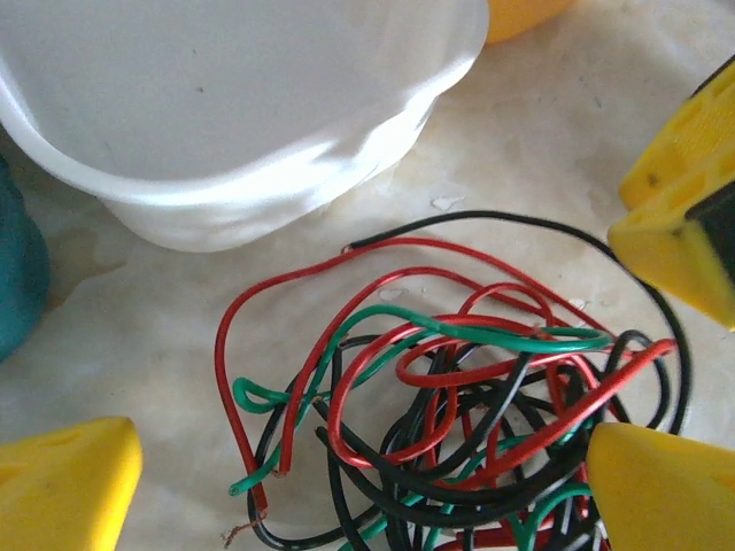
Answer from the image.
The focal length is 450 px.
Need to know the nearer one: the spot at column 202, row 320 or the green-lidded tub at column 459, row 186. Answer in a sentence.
I don't see any green-lidded tub in this image.

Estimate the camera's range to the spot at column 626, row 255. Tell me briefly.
Somewhere near 12.8 cm.

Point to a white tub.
column 231, row 115

